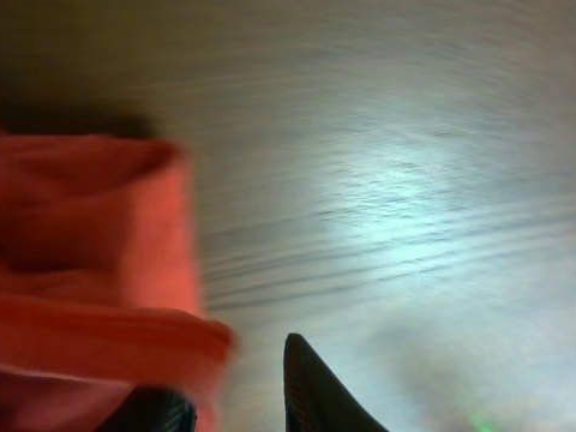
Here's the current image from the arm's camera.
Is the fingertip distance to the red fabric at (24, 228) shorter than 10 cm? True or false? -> true
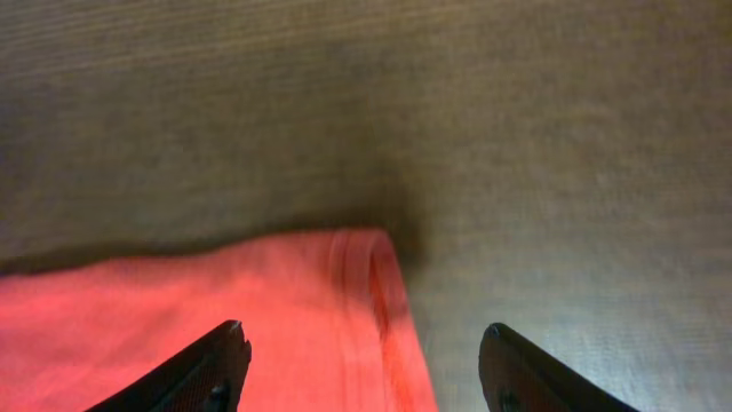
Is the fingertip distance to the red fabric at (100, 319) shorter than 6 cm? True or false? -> false
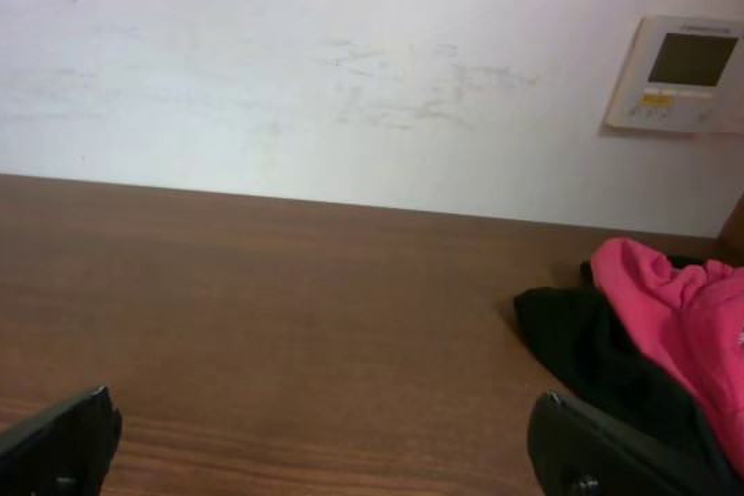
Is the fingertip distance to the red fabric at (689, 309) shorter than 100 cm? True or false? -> true
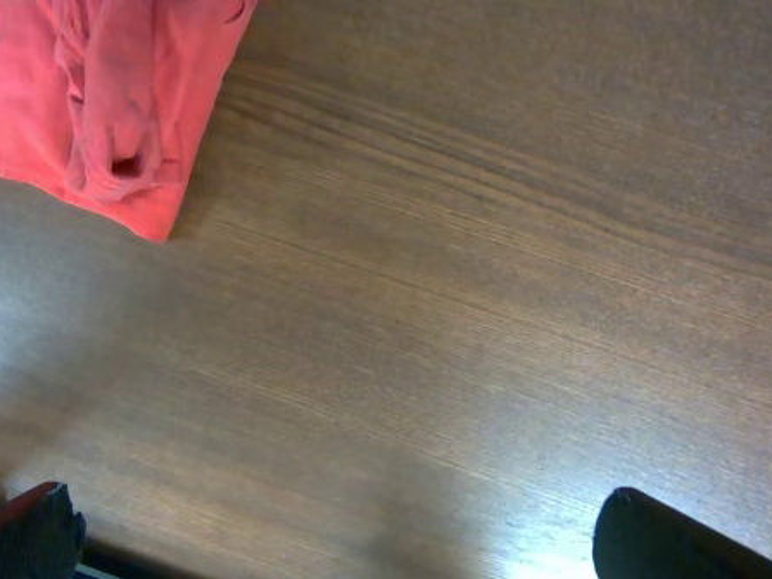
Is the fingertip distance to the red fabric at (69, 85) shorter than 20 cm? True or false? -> false
